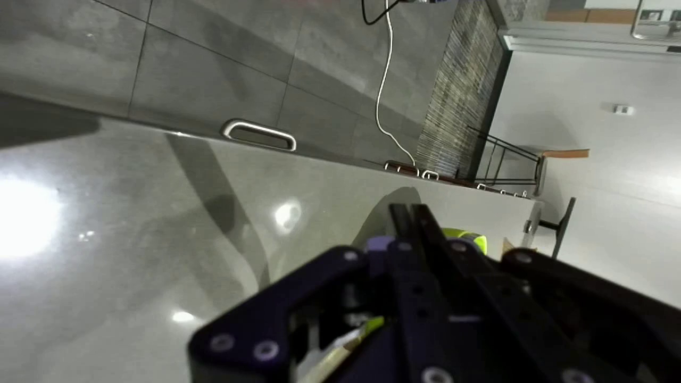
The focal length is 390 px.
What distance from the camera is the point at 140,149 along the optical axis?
0.172 metres

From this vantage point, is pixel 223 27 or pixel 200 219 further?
pixel 223 27

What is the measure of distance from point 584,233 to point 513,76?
1766mm

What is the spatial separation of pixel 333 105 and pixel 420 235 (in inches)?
65.68

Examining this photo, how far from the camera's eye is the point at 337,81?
1.734 m

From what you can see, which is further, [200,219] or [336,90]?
[336,90]

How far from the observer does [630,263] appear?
11.637 ft

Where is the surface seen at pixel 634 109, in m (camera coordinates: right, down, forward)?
(2.699, -0.763, 3.600)

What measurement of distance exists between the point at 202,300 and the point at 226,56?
113.8 centimetres

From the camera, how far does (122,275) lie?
0.184 m

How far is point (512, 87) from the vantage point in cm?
419.5

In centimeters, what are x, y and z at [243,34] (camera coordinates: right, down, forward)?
(-31.4, -50.8, 125.6)

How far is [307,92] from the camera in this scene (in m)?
1.588

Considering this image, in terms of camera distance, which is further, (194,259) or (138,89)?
(138,89)

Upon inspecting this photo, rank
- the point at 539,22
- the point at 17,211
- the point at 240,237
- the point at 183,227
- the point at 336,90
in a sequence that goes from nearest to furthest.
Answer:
the point at 17,211 → the point at 183,227 → the point at 240,237 → the point at 336,90 → the point at 539,22

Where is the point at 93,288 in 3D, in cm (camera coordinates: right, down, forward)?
(-11.0, 4.3, 17.4)

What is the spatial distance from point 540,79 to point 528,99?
0.223 m

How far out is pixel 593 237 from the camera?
3.708m

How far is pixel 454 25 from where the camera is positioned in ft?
8.818

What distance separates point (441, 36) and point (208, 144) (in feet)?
8.752

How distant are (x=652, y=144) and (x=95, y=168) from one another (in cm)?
443.6

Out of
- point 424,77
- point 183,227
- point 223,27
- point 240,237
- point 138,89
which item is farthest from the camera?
point 424,77

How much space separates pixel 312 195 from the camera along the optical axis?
29.6cm
